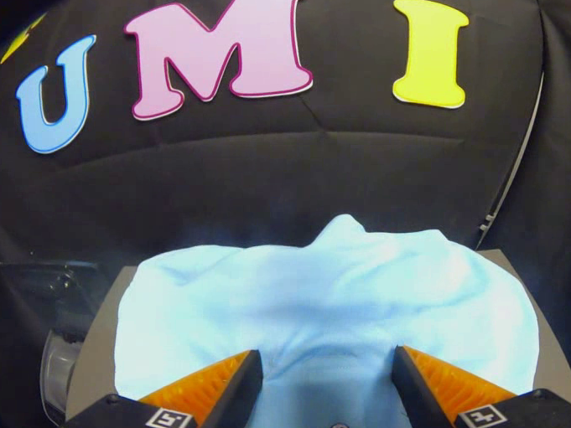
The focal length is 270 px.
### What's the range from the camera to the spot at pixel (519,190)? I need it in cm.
48.6 centimeters

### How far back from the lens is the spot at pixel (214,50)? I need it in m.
0.389 meters

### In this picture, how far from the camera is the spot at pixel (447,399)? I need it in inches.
2.7 inches

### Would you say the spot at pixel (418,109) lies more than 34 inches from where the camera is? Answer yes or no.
No

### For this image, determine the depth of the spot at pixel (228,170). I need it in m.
0.534 meters

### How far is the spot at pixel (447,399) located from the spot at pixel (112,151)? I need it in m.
0.661 meters

